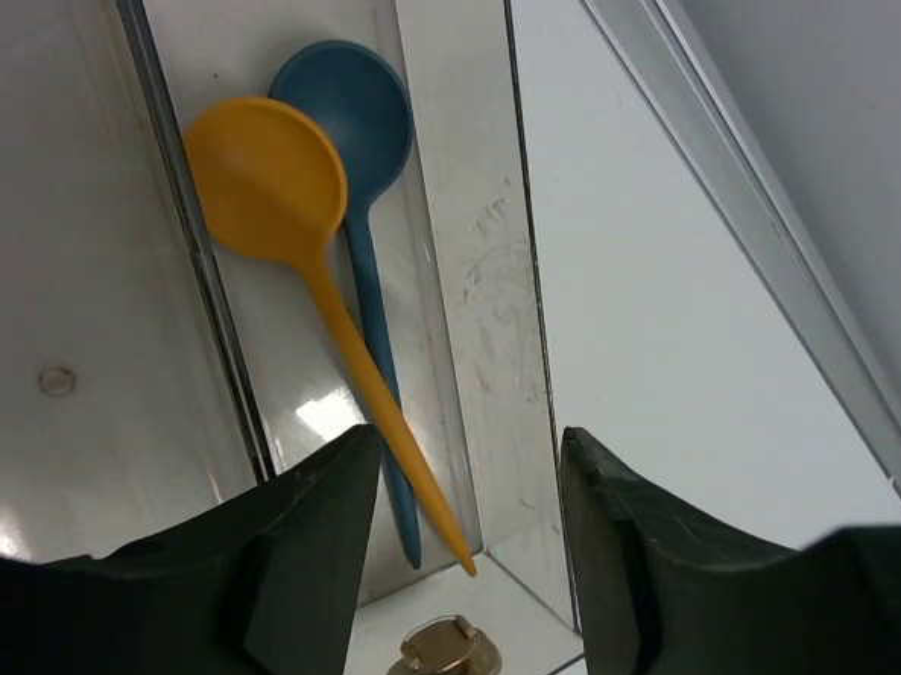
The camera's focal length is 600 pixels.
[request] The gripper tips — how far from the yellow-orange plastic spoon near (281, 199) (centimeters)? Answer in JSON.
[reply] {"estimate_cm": 8.4}
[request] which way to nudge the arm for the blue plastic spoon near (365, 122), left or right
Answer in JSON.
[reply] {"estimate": "left"}
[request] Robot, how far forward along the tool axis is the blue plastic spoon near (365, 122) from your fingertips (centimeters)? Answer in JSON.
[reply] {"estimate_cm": 8.1}
